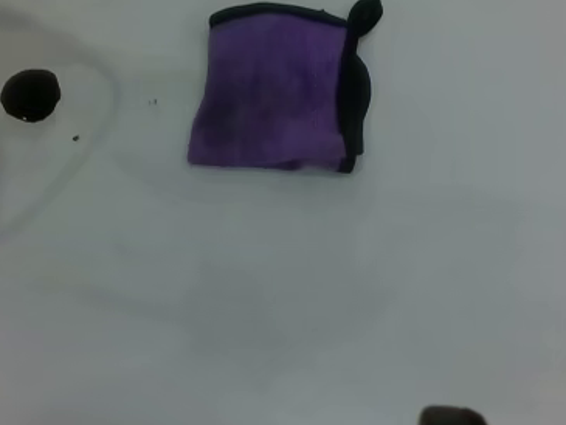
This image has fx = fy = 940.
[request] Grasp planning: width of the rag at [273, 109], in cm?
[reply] roughly 10.4 cm
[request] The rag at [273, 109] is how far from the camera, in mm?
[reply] roughly 579 mm
